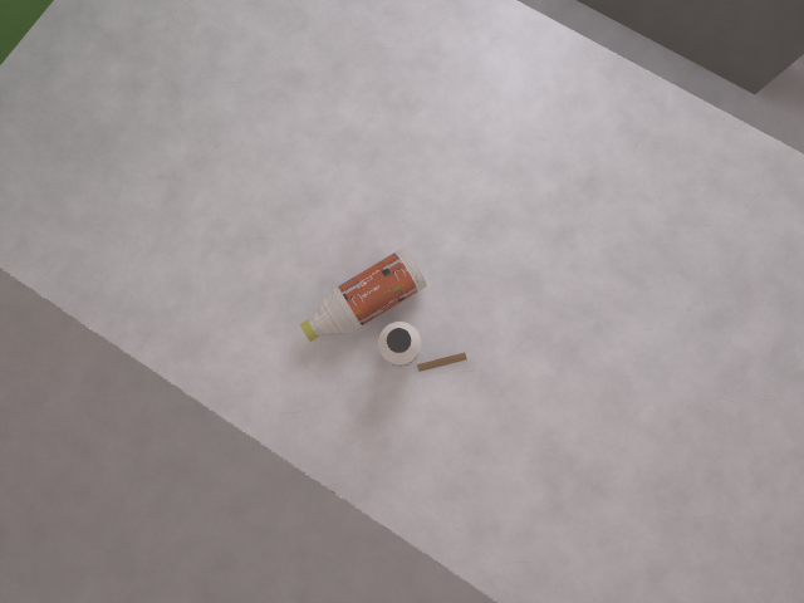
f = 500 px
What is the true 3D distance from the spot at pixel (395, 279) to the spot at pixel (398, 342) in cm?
approximately 11.8 cm

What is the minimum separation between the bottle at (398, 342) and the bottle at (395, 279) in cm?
approximately 2.6 cm

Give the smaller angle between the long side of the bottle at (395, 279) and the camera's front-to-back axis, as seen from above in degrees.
approximately 63 deg

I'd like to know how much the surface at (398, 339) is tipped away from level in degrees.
approximately 0 deg

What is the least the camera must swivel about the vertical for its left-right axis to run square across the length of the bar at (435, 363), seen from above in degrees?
approximately 80 deg

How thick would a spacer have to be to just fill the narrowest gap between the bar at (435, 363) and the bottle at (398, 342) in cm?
approximately 0.7 cm

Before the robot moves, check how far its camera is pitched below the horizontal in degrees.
approximately 81 deg

